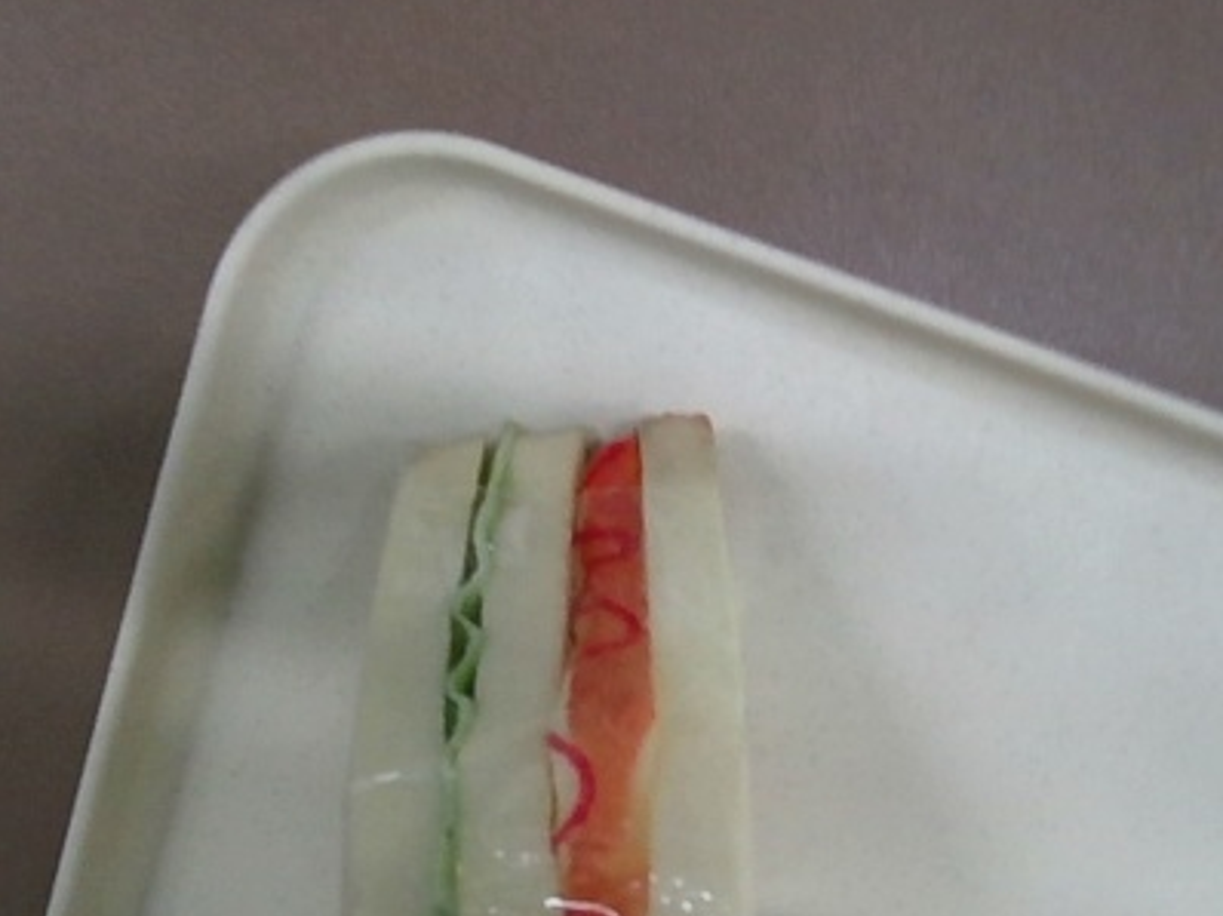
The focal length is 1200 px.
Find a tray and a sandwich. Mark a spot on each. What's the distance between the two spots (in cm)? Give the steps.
Tray: pixel (1178, 874), depth ≈ 20.1 cm
Sandwich: pixel (548, 782), depth ≈ 13.2 cm
Difference in the image plane ≈ 10.2 cm
Depth difference = 20.1 − 13.2 = 6.9 cm
Straight-line distance = √(difference in the image plane² + depth difference²) = √(10.2² + 6.9²) = 12.3 cm
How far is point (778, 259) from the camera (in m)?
0.182
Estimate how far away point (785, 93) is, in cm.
18.3
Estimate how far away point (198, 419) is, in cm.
18.9
